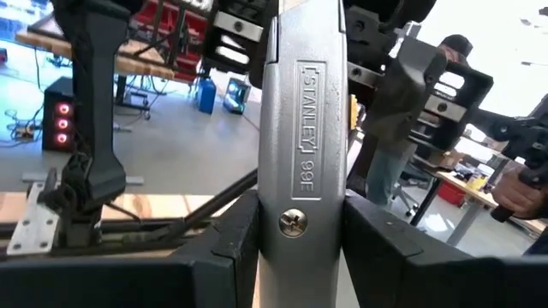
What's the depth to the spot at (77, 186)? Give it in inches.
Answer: 15.7in
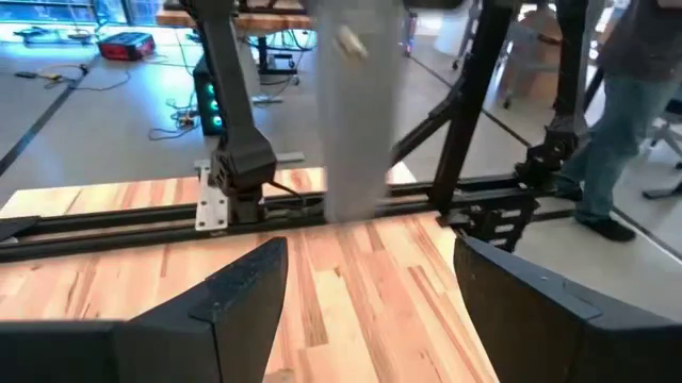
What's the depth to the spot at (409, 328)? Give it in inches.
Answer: 18.6in
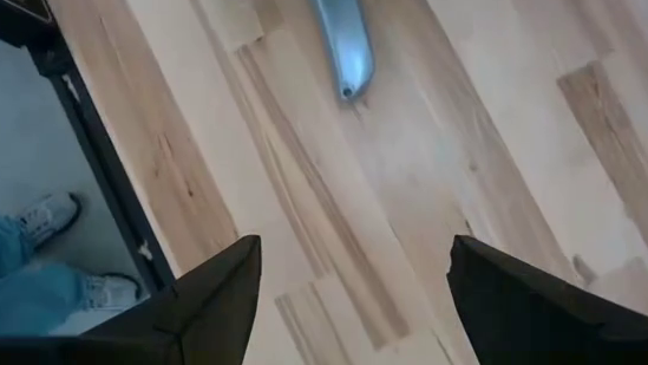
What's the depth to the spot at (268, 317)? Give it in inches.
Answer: 9.8in
